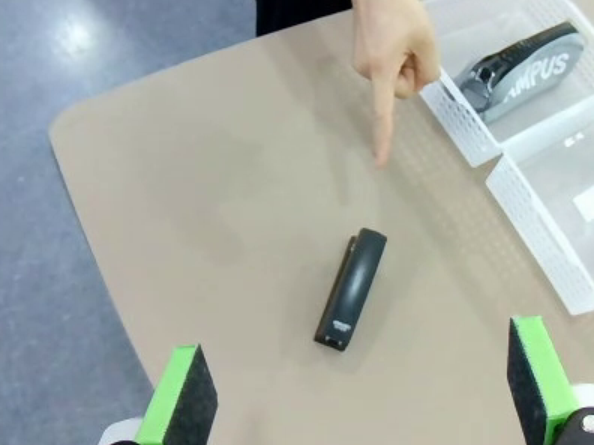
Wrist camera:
Which of the point at 167,241 and the point at 546,438 is at the greater distance from the camera? Answer: The point at 167,241
Which of the point at 293,33 and the point at 468,324 is at the greater distance from the camera? Answer: The point at 293,33
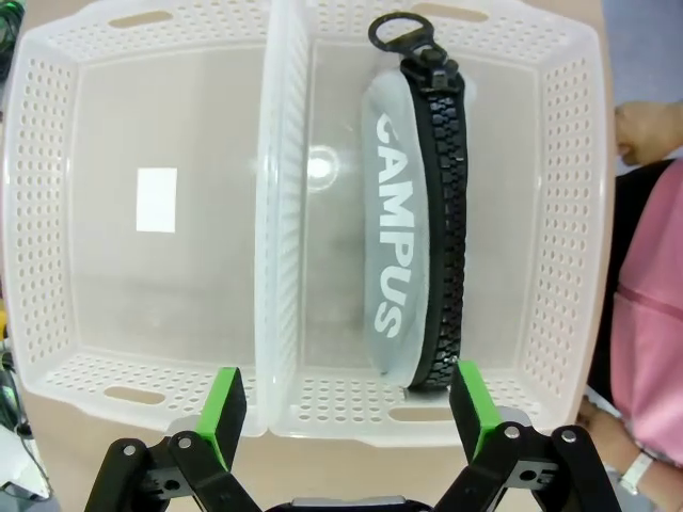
Which of the point at 479,106 and the point at 453,218 is at the greater distance from the camera? Answer: The point at 479,106
Which of the point at 164,34 and the point at 472,345 is at the greater distance from the camera? Answer: The point at 472,345
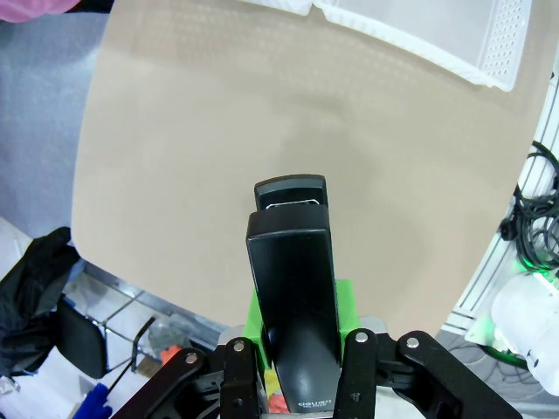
Which of the point at 386,126 and the point at 176,325 is at the greater distance from the camera? Answer: The point at 176,325
Which of the point at 443,18 and the point at 202,263 is at the greater distance from the camera? Answer: The point at 202,263
